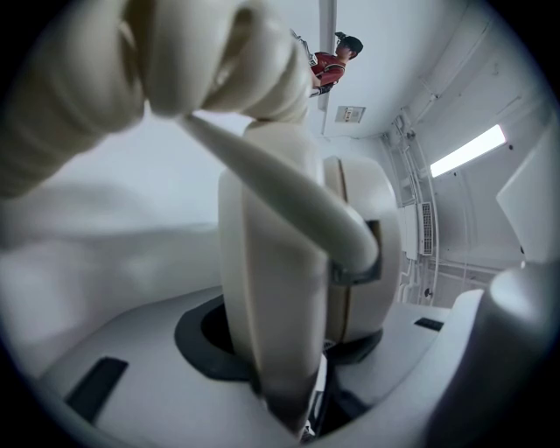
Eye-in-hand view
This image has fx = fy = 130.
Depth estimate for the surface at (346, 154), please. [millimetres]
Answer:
2400 millimetres
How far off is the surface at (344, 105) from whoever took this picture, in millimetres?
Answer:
1646 millimetres
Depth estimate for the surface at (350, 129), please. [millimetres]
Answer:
2205 millimetres
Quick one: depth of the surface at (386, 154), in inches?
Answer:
88.2 inches
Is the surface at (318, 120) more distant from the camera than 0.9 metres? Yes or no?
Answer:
yes
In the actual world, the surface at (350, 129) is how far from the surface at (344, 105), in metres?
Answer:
0.676 metres
